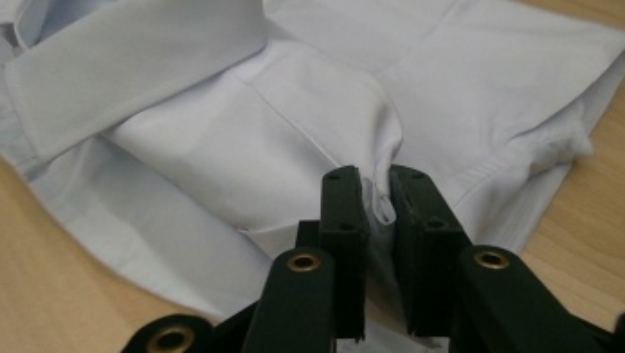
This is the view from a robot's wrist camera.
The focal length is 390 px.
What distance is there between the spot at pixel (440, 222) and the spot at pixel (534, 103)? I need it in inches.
6.2
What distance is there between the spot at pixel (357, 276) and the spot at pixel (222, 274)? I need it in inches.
4.2
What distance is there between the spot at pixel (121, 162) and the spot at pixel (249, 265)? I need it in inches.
3.4
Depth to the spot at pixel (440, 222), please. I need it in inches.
3.0
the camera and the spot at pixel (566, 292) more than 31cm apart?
no
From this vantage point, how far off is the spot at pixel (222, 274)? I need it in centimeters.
16.8
